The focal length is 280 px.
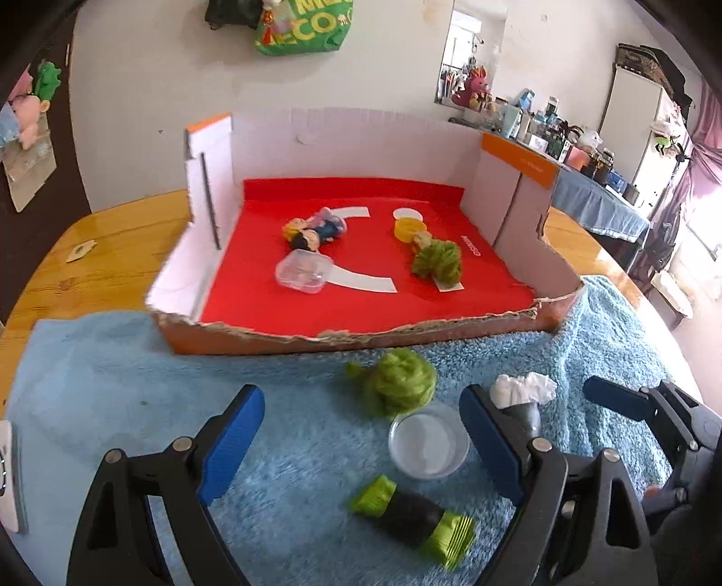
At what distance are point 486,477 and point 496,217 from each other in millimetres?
241

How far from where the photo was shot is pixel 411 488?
111 mm

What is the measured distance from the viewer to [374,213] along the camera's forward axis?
0.28 meters

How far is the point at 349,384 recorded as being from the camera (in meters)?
0.14

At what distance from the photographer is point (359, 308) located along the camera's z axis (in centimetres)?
18.0

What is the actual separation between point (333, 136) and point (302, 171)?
0.05 meters

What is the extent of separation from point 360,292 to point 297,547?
6.25 inches

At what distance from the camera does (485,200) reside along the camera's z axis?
266 mm

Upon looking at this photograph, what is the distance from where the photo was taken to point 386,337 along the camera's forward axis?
4.83 inches

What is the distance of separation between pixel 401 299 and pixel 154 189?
4.506ft

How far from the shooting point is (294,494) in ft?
0.34

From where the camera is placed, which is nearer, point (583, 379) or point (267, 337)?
point (267, 337)

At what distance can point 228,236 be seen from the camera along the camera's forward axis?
0.741 feet

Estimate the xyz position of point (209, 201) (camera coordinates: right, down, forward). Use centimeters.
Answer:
(-12.2, -9.0, 18.6)

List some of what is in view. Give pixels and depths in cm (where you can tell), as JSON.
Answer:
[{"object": "cluttered side table", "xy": [587, 171]}, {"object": "blue towel", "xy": [113, 383]}, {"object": "cardboard box", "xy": [280, 336]}, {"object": "doll", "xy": [314, 230], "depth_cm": 21.6}, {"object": "green-and-black roll", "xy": [413, 519], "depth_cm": 9.3}, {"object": "clear plastic case", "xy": [303, 273]}]

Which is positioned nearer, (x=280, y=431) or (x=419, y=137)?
(x=280, y=431)

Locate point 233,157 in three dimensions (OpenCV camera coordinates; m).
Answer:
(-0.132, -0.160, 0.230)

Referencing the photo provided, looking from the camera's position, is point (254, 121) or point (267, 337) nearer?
point (267, 337)
